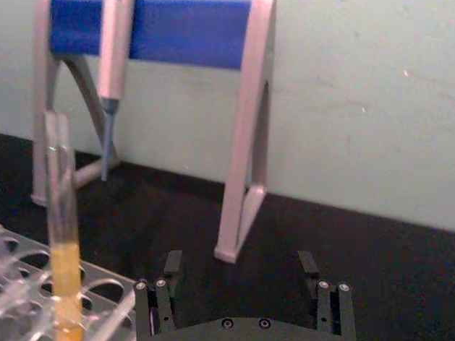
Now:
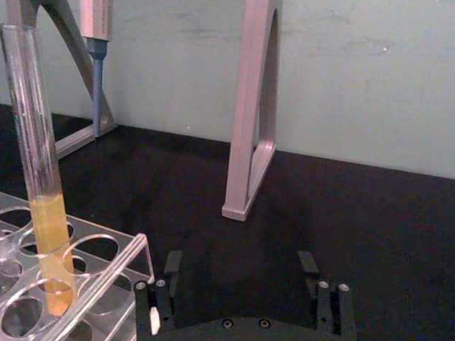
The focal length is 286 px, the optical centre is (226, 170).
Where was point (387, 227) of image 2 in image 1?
[364, 272]
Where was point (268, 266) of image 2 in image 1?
[254, 308]
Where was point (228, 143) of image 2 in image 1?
[223, 184]
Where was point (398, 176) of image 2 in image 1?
[378, 222]
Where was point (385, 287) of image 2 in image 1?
[358, 330]
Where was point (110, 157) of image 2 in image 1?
[113, 193]
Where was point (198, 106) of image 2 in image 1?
[197, 148]
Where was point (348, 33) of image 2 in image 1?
[331, 94]
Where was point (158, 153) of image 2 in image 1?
[158, 191]
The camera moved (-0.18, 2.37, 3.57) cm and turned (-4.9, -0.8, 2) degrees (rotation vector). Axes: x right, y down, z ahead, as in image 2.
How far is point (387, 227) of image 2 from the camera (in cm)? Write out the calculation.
In image 1: (364, 272)
Lens distortion: small
With the camera's turn undone = (364, 272) rotated by (4.9, 0.8, -2) degrees = (368, 241)
Parallax in x = 368 - 387 = -19 px
Pixels from centre = 368 - 226 = 142 px
Depth = (focal length * move right - pixels from centre * move ahead) / parallax = (286 * (-0.18) - 142 * 3.57) / (-19) = (-51.48 - 506.94) / (-19) = -558.42 / (-19) = 29.4 cm
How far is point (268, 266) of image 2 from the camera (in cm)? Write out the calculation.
In image 1: (254, 308)
Lens distortion: small
With the camera's turn undone = (254, 308) rotated by (4.9, 0.8, -2) degrees = (261, 278)
Parallax in y = 278 - 266 = 12 px
Pixels from centre = 278 - 170 = 108 px
Depth = (focal length * move down - pixels from centre * move ahead) / parallax = (286 * 2.37 - 108 * 3.57) / 12 = (677.82 - 385.56) / 12 = 292.26 / 12 = 24.4 cm
